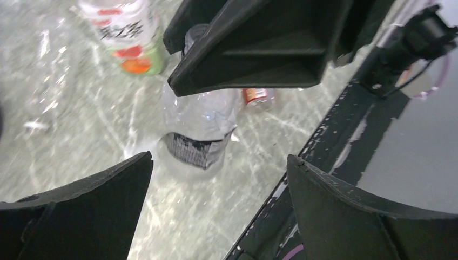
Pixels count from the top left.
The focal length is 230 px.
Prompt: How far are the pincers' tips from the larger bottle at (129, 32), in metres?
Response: About 0.275 metres straight-line.

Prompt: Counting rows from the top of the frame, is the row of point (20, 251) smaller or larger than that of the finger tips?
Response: The row number is larger for point (20, 251).

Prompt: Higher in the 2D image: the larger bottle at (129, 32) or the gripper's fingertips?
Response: The larger bottle at (129, 32) is higher in the 2D image.

